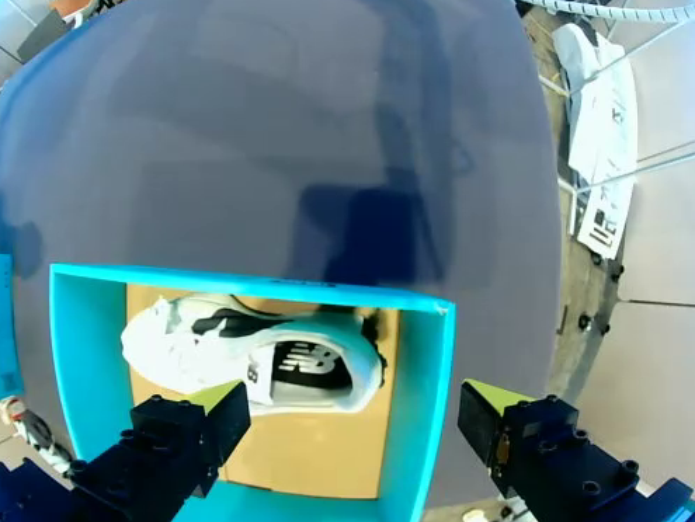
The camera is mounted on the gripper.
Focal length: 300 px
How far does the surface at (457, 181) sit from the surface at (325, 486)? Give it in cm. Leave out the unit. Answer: 43.3
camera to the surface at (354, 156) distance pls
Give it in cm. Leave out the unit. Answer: 34.0
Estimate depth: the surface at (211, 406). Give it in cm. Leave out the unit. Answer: 7.8
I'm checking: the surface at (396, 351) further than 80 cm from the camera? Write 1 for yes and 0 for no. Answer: 0
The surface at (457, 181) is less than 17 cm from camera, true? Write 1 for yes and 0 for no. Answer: 0
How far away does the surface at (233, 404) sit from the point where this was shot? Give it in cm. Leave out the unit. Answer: 9.0
